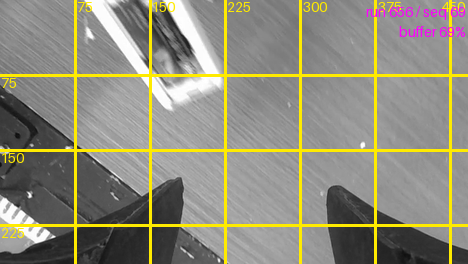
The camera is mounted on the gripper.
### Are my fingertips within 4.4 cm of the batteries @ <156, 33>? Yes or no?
No.

